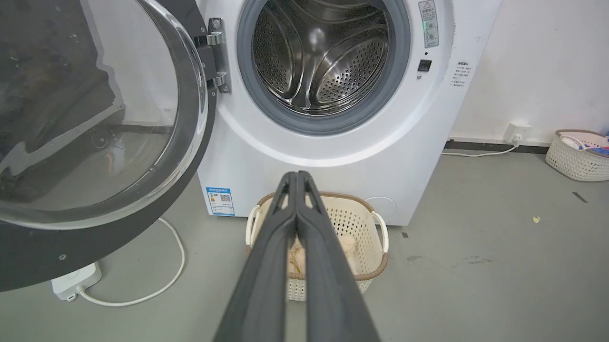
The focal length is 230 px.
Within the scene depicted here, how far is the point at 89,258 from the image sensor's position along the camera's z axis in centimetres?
32.2

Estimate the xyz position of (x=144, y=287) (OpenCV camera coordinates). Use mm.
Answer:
(-386, 299, 554)

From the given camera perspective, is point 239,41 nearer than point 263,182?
Yes

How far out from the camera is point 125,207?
0.28 meters

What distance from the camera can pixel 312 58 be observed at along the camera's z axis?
31.34 inches

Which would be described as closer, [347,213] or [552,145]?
[347,213]

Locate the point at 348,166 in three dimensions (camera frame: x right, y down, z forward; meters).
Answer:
(0.114, 0.003, 0.582)

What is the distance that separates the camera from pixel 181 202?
2.588 feet

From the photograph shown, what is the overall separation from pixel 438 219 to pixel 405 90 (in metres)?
0.50

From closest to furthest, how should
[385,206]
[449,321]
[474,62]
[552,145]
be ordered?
[474,62] < [449,321] < [385,206] < [552,145]

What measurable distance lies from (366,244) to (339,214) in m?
0.11

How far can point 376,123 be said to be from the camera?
533mm

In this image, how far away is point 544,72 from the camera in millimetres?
930

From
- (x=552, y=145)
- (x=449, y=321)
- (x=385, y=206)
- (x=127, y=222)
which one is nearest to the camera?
(x=127, y=222)

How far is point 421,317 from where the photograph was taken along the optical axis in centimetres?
52.0

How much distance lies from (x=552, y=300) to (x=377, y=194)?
51.5cm

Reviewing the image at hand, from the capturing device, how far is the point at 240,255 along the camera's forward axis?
0.63m

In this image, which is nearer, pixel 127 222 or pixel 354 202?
pixel 127 222

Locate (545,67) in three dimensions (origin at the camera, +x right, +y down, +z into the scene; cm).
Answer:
(102.0, -41.3, 91.8)

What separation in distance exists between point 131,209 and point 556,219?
1.22m

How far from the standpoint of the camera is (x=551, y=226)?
747 mm

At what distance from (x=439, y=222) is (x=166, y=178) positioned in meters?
0.80

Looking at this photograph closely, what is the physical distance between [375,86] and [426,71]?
0.335 ft
